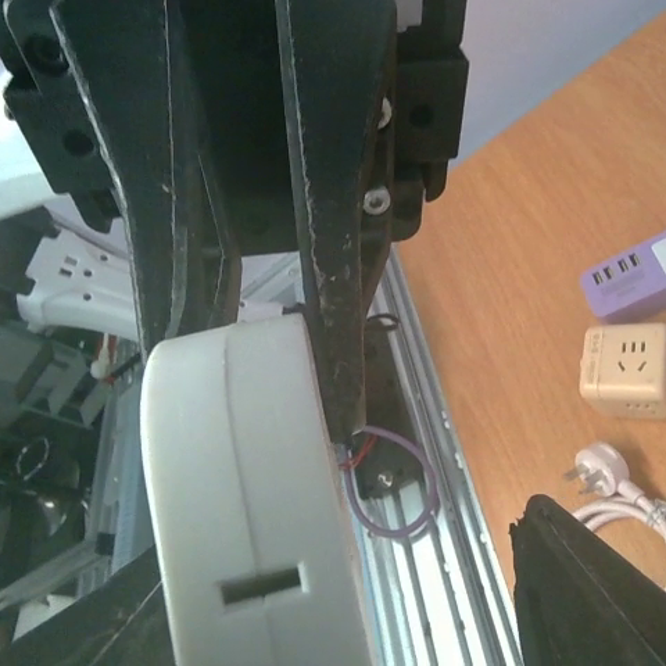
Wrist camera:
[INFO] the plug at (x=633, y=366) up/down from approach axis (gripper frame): Down 0.11 m.
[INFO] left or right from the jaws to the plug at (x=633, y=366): Right.
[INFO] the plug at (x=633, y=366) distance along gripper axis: 0.25 m.
